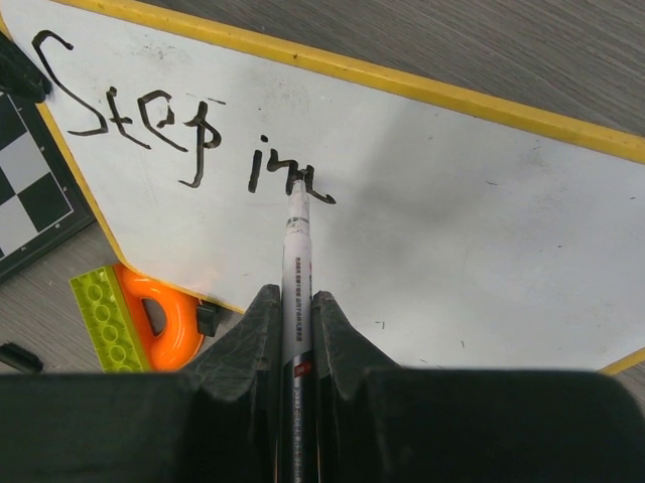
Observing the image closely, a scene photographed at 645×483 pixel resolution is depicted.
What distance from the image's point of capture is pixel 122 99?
175 millimetres

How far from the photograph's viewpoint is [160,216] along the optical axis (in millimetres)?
238

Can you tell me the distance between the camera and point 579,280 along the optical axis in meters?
0.172

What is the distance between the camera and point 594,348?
204mm

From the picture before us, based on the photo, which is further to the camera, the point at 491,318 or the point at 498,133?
the point at 491,318

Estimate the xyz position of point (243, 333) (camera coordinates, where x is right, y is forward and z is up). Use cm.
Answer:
(-1.9, 10.2, -2.2)

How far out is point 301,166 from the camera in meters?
0.173

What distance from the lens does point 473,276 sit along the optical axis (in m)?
0.193

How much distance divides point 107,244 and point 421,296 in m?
0.256

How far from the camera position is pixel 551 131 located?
12.8cm

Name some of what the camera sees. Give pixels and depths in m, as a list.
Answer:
- white marker (296, 252): 0.146 m

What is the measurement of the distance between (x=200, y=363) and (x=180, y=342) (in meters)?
0.260

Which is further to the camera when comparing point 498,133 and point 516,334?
point 516,334

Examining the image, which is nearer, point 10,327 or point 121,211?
point 121,211

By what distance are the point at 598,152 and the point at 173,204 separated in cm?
18.4

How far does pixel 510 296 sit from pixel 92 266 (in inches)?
12.16

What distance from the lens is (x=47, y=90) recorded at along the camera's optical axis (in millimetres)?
186

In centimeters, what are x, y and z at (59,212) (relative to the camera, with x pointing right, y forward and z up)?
(-20.1, 32.4, 2.2)
